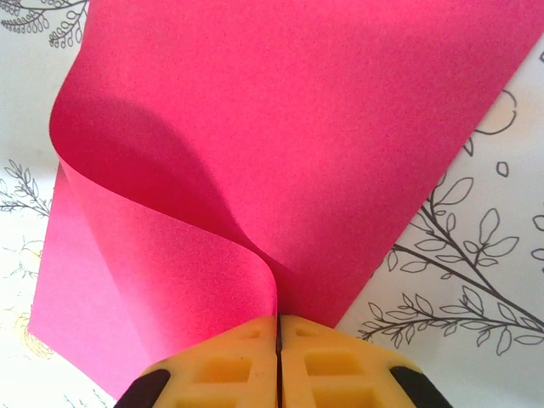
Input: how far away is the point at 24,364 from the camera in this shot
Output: 14.2 centimeters, roughly.
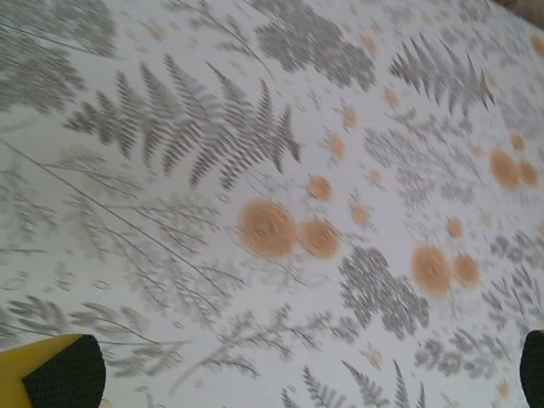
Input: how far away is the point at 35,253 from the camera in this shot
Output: 23.1 centimeters, roughly.
